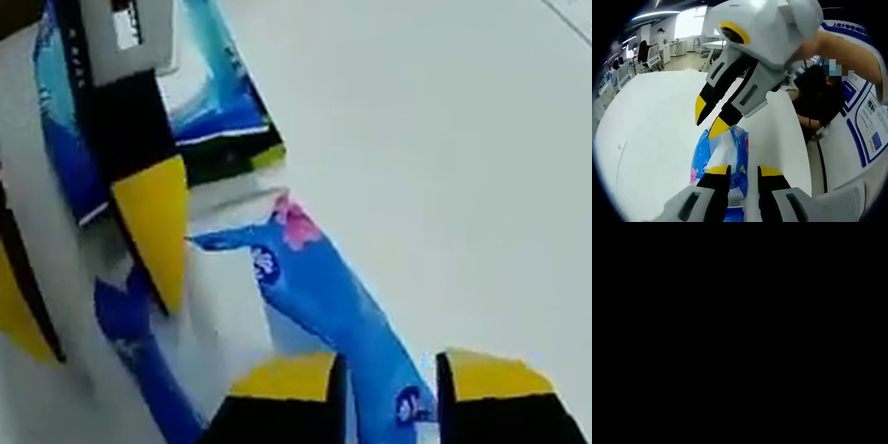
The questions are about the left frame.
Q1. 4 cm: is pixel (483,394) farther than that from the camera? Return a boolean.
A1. true

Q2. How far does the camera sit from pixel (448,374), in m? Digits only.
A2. 0.093

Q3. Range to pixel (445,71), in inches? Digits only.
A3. 10.3

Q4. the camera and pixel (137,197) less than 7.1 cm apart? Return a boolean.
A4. false

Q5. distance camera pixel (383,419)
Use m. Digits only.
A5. 0.135

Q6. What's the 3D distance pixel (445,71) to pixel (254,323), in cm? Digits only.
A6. 20.8

